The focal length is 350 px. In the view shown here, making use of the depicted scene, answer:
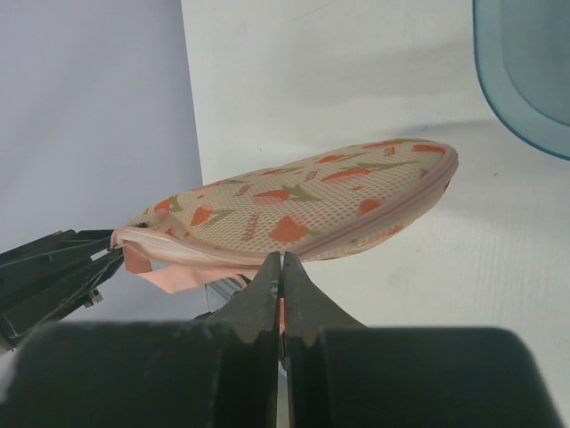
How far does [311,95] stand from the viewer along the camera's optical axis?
0.458 meters

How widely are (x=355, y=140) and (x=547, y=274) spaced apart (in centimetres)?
23.0

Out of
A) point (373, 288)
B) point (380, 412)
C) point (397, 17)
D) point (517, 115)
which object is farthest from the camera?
point (373, 288)

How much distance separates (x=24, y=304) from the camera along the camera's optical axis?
0.263 m

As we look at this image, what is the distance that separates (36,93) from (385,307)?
0.763 meters

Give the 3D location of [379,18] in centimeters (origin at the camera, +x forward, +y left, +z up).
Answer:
(34.9, -9.5, 20.3)

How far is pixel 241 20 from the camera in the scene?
56.2 cm

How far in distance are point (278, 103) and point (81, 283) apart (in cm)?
36.3

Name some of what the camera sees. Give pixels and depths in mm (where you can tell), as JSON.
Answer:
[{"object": "laundry bag", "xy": [294, 209]}, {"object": "basin", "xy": [525, 80], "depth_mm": 202}]

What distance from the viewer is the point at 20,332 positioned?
26.0 cm

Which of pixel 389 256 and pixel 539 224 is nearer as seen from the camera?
pixel 539 224

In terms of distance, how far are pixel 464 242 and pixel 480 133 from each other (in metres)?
0.100

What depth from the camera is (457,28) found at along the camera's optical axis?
289 mm

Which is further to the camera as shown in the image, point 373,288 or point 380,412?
point 373,288

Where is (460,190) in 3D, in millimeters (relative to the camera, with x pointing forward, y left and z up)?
(316, -159, 26)

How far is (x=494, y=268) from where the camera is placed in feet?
0.994

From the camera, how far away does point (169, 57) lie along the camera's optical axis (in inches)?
32.17

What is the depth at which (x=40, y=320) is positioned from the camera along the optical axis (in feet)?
0.887
